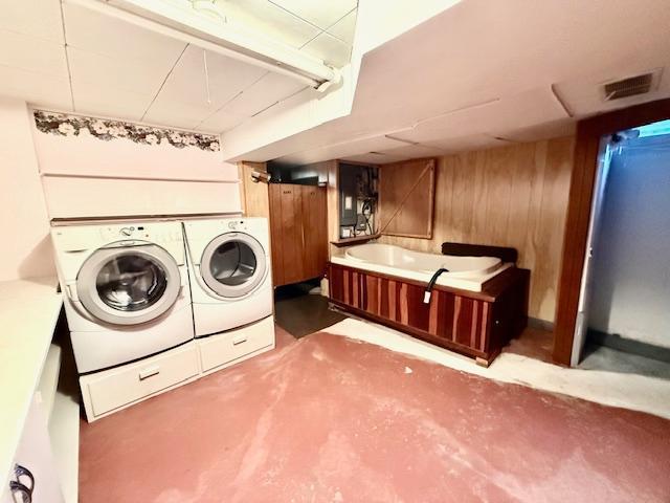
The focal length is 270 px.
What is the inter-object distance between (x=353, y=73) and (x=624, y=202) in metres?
2.55

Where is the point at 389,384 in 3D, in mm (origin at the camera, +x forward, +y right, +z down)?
(1919, 393, 946)

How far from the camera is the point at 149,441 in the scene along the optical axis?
1.50 metres

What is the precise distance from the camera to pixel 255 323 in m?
2.30

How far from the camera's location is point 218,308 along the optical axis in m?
2.05

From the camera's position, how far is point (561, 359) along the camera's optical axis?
2086 mm

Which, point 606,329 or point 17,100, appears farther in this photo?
point 606,329

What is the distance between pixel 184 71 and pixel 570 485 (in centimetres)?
277

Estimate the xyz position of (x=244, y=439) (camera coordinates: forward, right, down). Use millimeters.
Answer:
(1498, -505, 1048)

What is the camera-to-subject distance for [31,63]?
1.37 metres

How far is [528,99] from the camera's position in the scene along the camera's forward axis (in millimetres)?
1409

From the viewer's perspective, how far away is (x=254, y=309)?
2.26 m

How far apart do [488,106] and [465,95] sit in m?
0.24

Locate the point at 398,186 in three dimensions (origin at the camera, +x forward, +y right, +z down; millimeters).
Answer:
(3715, 876, -905)

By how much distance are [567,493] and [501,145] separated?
8.90ft

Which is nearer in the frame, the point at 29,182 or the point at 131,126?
the point at 29,182

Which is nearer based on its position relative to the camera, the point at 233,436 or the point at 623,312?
the point at 233,436

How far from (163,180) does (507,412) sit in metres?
3.28

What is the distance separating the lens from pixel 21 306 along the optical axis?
139 cm

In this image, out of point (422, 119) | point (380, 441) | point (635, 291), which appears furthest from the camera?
point (635, 291)

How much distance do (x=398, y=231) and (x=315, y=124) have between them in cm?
241

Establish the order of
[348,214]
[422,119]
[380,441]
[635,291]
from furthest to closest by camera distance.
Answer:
[348,214], [635,291], [422,119], [380,441]

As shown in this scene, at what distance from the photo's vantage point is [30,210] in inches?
77.6
